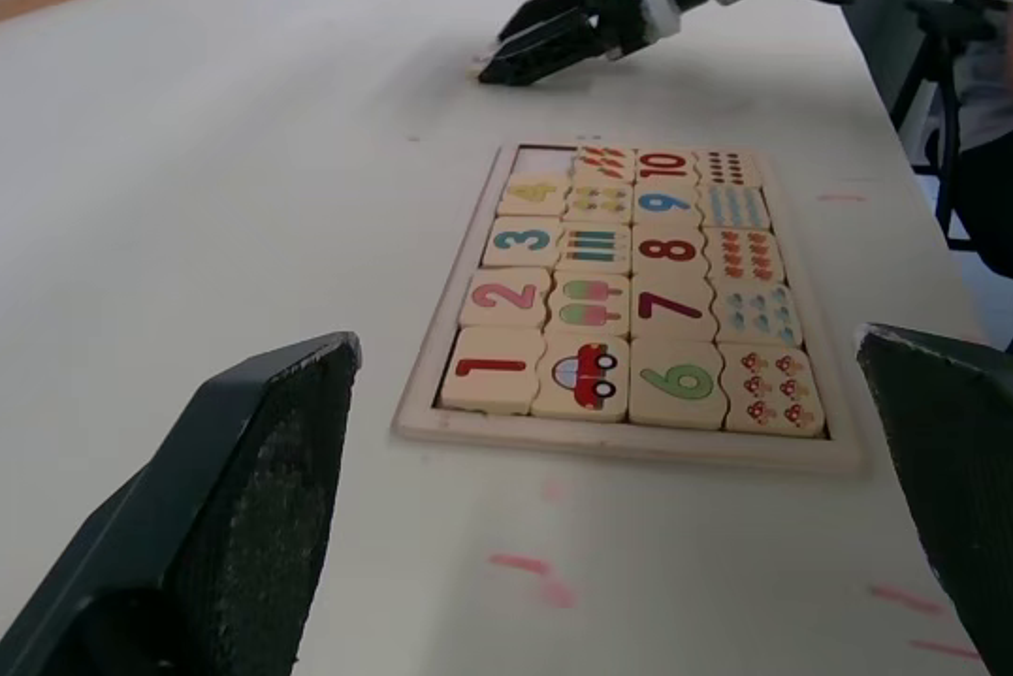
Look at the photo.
Input: i wonder if the number tile near (676, 390) is wider than 5cm
a) No b) Yes
Output: a
Input: Please report the distance between the lens and the puzzle board near (629, 313).
a) 25.2cm b) 53.6cm
Output: a
Input: What's the distance from my viewpoint to the number tile near (676, 390)?
a) 45.0cm b) 22.0cm c) 92.0cm d) 188.0cm
Output: b
